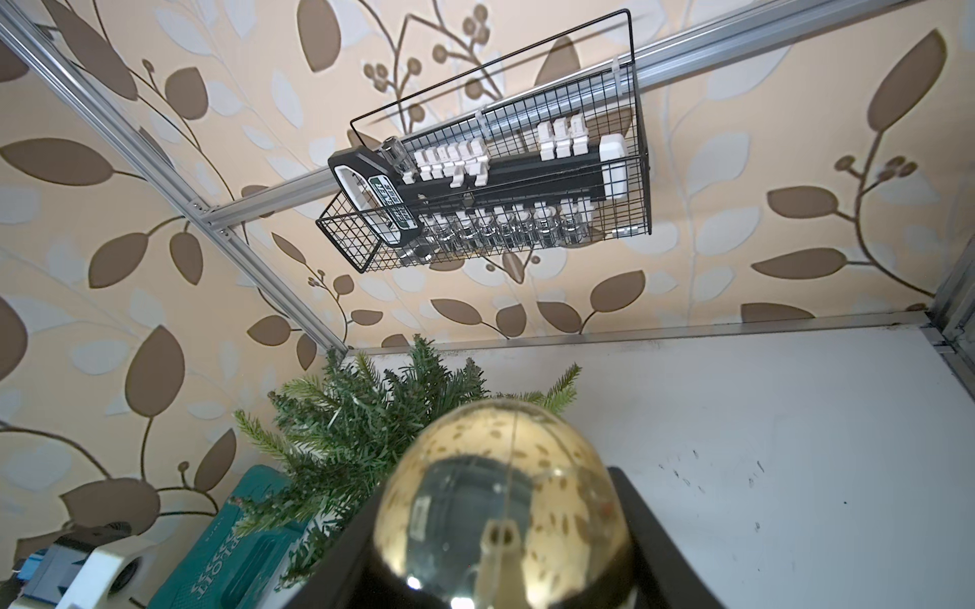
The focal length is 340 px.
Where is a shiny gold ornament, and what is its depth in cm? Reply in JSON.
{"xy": [502, 523], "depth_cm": 6.1}
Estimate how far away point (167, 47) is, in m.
0.50
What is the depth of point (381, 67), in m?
0.45
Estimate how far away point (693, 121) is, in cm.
40.9
